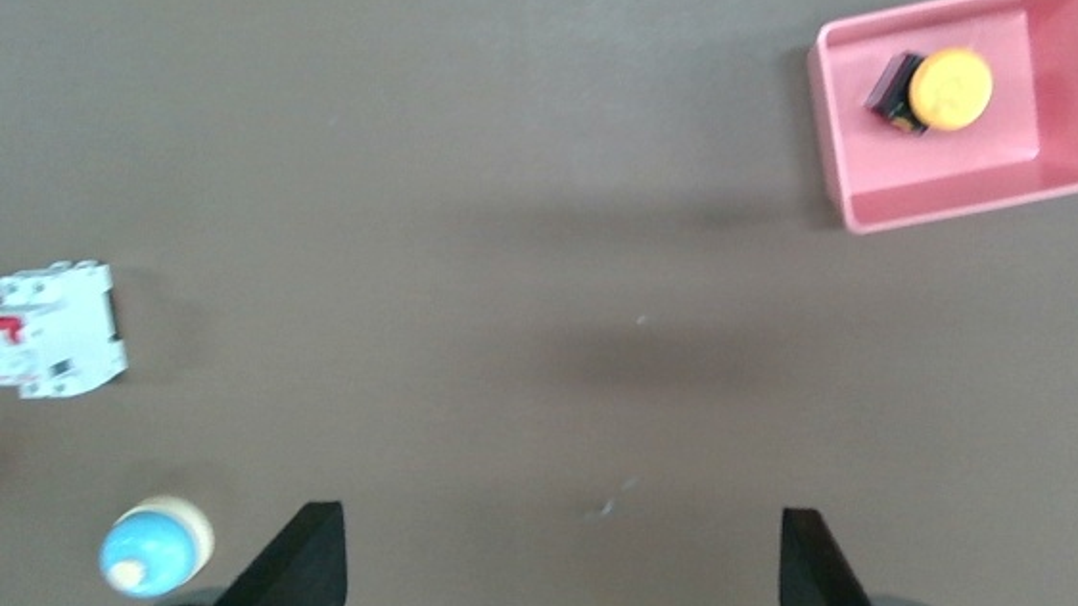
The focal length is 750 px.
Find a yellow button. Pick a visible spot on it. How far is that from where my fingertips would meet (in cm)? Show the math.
Where the fingertips would meet: pixel (569, 526), depth: about 16.4 cm
Yellow button: pixel (952, 81), depth: about 36.2 cm
Forward = object depth - fingertip depth = 36.2 - 16.4 = 19.8 cm
Right of the fingertips: about 17.4 cm
Down from the fingertips: about -14.5 cm
Straight-line distance = sqrt(forward^2 + right^2 + down^2) = sqrt(19.8^2 + 17.4^2 + (-14.5)^2) = 30.1 cm
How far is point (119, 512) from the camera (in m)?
0.519
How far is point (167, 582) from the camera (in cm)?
48.9
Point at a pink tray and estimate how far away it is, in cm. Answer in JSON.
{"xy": [1046, 139], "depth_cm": 43.7}
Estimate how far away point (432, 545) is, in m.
0.514
